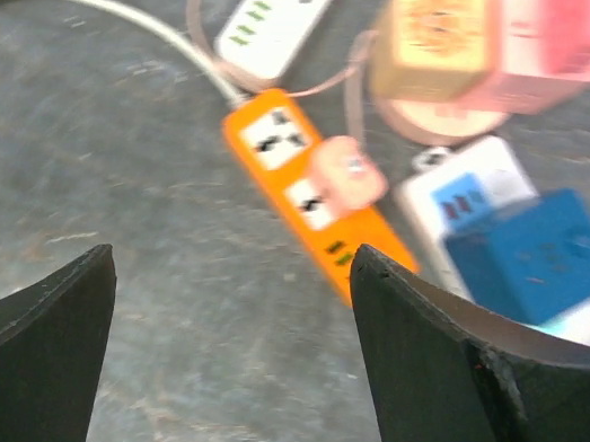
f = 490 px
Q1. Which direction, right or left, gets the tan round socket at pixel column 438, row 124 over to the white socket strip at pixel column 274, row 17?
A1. Left.

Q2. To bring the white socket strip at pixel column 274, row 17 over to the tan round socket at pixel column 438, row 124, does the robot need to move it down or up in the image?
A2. Down.

